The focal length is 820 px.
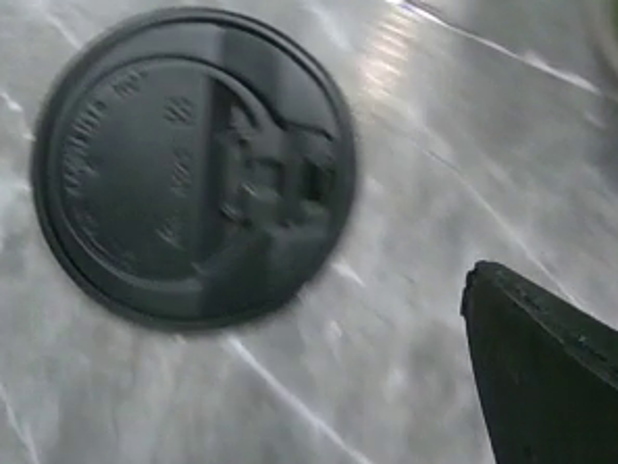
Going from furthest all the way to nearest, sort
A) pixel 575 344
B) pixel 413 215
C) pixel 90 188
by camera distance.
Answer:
pixel 413 215, pixel 90 188, pixel 575 344

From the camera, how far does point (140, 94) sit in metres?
0.217

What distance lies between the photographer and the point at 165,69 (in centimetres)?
21.8

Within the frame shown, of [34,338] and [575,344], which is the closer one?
[575,344]

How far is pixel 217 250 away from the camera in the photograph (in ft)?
0.726

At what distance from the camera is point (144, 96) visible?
0.217 meters

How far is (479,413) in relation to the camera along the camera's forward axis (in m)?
0.247

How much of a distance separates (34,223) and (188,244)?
0.147 feet

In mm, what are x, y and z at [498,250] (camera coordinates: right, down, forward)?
(55, 5, 242)

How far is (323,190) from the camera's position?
0.224m

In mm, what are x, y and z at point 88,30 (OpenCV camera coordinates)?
(-61, -56, 221)

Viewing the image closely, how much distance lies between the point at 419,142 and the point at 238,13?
6.3 cm

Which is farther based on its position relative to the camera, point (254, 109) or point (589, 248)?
point (589, 248)

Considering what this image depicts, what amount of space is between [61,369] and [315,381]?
72 millimetres

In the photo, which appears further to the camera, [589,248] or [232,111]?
[589,248]

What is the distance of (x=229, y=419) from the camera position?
0.780 ft

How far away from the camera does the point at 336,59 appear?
23.1 centimetres

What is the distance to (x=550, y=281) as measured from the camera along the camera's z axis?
0.805 feet

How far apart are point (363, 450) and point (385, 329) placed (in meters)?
0.036

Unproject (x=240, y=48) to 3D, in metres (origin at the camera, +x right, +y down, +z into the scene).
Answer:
(-0.019, -0.050, 0.221)

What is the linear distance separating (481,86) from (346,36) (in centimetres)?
4.2

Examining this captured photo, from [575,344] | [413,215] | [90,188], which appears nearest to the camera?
[575,344]

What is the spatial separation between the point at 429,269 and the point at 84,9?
12.3 cm
